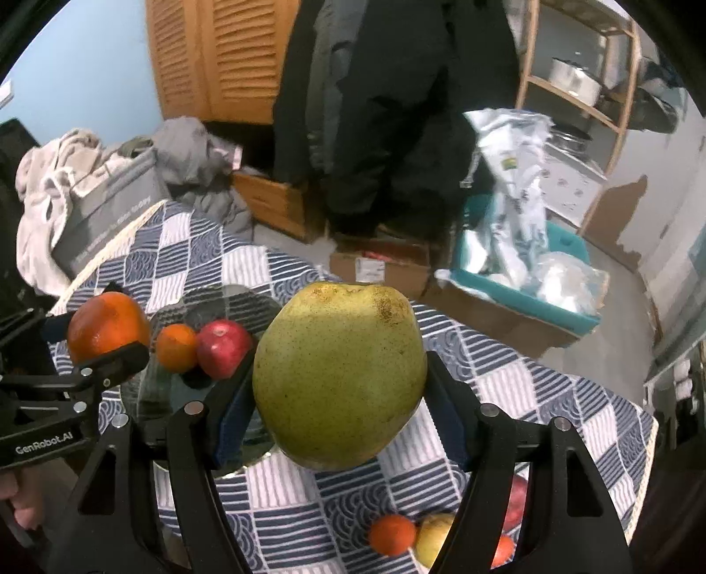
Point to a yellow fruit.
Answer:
(434, 538)

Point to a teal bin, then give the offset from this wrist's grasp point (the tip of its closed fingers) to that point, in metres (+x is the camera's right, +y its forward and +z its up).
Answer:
[528, 300], offset (0.336, 0.278, 0.011)

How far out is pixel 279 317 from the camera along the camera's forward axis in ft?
0.332

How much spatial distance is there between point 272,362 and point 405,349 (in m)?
0.047

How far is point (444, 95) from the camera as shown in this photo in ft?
1.274

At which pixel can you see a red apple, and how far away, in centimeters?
(222, 349), 27.8 centimeters

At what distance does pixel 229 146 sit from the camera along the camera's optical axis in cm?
85.0

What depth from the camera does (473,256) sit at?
19.85 inches

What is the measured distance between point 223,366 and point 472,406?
0.889 ft

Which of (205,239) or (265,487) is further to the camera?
(205,239)

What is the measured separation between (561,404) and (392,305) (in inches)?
14.43

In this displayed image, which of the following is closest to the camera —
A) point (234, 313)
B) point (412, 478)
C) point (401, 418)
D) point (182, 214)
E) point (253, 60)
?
point (401, 418)

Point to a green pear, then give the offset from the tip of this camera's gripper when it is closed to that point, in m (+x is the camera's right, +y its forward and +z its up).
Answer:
[337,374], offset (-0.002, -0.046, 0.008)

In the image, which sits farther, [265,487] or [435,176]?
[435,176]

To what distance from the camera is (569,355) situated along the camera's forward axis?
0.704 m

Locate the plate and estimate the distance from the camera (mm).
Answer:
[210, 304], 371 mm

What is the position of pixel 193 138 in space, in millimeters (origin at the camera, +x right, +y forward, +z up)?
(-454, 660, 453)

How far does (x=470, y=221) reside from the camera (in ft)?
1.785

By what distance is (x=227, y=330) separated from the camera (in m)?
0.290

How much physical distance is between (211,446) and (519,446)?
9.1 centimetres

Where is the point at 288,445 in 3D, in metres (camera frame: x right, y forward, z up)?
(-0.020, 0.088, -0.060)

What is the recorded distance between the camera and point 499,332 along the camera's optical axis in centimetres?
50.0
